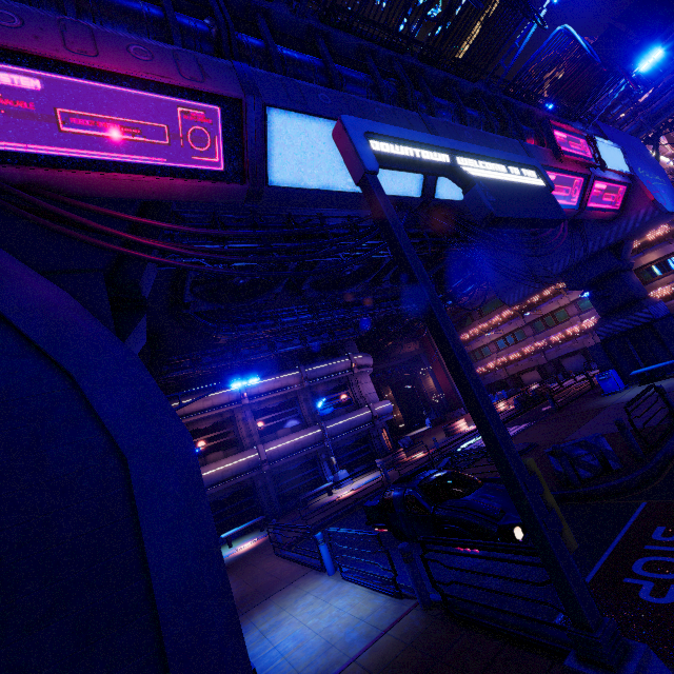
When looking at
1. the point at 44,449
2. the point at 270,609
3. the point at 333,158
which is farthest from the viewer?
the point at 270,609

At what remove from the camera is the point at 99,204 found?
7.61 m

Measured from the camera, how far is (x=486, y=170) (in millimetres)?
6012

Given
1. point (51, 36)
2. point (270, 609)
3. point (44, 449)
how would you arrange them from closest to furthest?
point (44, 449) → point (51, 36) → point (270, 609)

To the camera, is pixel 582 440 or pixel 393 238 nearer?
pixel 393 238

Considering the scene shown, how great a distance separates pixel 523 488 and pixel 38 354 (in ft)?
20.3

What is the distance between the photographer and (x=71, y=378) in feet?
15.3

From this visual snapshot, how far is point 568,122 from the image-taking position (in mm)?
15273

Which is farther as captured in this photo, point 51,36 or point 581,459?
point 581,459

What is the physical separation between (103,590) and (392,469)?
20.8m

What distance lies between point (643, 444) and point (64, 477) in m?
13.4

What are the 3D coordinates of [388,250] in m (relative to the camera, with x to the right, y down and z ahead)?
(2.08, -3.54, 13.74)

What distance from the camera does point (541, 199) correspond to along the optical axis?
646 centimetres

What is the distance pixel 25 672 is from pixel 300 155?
8401mm

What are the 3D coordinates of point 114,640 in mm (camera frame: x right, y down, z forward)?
(-2540, 3465, 3844)

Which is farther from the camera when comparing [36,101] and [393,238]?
[36,101]

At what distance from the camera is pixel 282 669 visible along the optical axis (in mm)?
6051

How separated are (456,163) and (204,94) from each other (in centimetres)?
440

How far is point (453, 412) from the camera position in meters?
42.0

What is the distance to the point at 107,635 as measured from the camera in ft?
12.6

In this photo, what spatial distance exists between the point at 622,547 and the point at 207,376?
23.4 m

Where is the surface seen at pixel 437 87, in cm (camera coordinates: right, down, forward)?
(328, -811, 1098)

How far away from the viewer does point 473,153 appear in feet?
19.6
